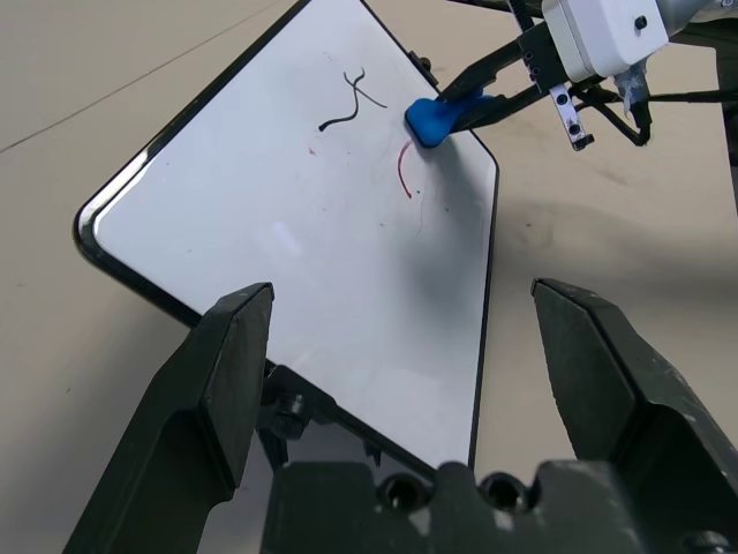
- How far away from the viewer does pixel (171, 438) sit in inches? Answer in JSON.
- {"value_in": 2.9}
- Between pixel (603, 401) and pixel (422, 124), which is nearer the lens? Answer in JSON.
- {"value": "pixel (603, 401)"}
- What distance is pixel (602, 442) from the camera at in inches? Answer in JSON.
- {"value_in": 3.4}
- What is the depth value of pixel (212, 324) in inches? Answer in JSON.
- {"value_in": 3.6}
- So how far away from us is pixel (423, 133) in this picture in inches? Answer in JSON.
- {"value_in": 8.1}
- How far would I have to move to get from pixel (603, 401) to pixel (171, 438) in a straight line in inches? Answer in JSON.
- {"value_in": 3.1}
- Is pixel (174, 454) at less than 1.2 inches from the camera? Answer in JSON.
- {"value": false}
